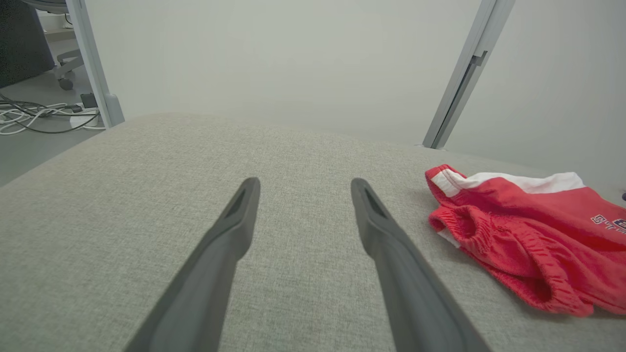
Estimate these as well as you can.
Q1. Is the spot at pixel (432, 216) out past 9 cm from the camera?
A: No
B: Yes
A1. B

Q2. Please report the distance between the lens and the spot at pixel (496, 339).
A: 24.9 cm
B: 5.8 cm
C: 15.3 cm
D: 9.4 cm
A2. C

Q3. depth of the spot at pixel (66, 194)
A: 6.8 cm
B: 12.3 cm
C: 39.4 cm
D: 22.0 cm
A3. D

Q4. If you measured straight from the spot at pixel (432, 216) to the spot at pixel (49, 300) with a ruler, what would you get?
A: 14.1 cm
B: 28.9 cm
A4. B

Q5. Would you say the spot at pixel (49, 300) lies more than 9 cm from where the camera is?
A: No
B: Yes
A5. B

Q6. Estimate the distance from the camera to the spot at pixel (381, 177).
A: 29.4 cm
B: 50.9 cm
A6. A

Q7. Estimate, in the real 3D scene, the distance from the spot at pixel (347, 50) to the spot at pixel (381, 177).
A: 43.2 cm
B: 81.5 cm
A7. A

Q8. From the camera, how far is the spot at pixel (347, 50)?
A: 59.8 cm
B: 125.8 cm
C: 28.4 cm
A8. A

